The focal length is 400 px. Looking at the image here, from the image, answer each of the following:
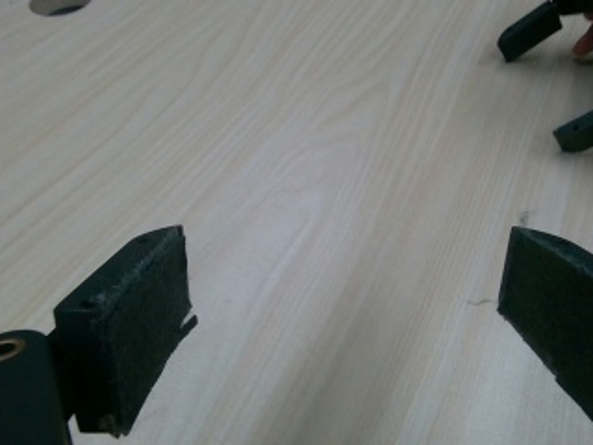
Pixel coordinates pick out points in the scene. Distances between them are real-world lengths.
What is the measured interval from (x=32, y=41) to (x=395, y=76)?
0.275m

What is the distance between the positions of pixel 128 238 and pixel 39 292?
0.047m

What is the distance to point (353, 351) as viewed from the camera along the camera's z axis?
0.590 feet

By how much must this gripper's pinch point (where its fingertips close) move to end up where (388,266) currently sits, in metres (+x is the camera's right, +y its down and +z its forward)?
(0.033, 0.015, 0.090)

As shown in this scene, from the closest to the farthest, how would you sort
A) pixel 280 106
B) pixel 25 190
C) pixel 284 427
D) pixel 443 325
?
pixel 284 427 → pixel 443 325 → pixel 25 190 → pixel 280 106

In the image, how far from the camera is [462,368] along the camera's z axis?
0.576 feet

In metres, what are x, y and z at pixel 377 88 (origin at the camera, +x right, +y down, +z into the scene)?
(0.057, -0.094, 0.279)

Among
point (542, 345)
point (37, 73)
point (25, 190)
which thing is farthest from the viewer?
point (37, 73)

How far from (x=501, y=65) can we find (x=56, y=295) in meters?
0.324

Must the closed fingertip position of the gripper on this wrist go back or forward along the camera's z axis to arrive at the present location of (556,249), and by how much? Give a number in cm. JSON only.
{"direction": "back", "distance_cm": 3.5}

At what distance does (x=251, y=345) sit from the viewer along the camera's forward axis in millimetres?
182

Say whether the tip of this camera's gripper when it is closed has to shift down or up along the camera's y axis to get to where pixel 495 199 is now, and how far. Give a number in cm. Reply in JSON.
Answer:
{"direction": "up", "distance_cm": 2.1}

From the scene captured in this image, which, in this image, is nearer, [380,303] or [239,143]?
[380,303]

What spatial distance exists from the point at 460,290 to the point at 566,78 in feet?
0.663

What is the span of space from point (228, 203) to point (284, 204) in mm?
31

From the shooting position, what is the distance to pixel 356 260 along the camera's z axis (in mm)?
205

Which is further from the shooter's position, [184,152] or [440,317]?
[184,152]

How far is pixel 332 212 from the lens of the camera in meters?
0.221

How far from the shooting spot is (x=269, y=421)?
165mm

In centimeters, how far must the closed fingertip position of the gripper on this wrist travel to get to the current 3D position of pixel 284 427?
9.3

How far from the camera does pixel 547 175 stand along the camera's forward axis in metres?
0.236

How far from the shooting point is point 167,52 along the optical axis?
302mm

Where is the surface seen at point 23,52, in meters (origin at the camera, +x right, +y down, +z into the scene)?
(-0.202, -0.125, 0.302)

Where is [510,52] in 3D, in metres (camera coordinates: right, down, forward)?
(0.156, -0.123, 0.286)

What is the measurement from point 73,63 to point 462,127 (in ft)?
0.909

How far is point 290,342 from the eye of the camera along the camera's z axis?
0.183m

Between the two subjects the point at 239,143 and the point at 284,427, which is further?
the point at 239,143
